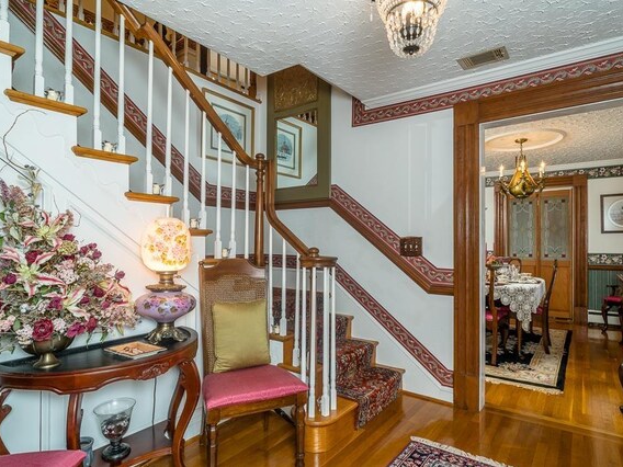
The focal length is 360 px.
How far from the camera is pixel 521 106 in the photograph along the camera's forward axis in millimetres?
2636

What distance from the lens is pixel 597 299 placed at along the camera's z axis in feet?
18.9

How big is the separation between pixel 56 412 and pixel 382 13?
2459mm

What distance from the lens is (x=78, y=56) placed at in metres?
2.78

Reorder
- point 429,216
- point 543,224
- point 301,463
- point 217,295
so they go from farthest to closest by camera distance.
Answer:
point 543,224 > point 429,216 > point 217,295 > point 301,463

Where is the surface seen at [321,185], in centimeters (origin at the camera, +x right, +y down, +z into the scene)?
(11, -49, 369)

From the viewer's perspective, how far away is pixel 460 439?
2368 millimetres

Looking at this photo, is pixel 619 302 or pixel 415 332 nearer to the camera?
pixel 415 332

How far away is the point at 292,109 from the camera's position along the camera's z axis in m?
3.94

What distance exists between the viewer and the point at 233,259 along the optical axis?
98.7 inches

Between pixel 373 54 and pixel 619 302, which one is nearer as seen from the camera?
pixel 373 54

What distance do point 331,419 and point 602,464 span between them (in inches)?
63.5

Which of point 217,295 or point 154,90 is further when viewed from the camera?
point 154,90

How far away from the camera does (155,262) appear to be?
1942 millimetres

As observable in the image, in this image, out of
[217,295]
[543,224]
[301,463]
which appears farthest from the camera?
[543,224]

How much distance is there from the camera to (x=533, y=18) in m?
2.05

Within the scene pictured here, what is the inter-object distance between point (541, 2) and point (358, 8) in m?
1.00

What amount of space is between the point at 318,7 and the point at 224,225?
226 cm

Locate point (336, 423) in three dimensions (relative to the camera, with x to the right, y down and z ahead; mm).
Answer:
(161, 1221, 2308)

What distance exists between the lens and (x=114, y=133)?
302 centimetres

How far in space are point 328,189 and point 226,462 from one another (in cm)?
243

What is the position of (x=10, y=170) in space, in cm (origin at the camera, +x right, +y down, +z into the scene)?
(-135, -28, 169)

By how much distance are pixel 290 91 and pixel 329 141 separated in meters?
0.80
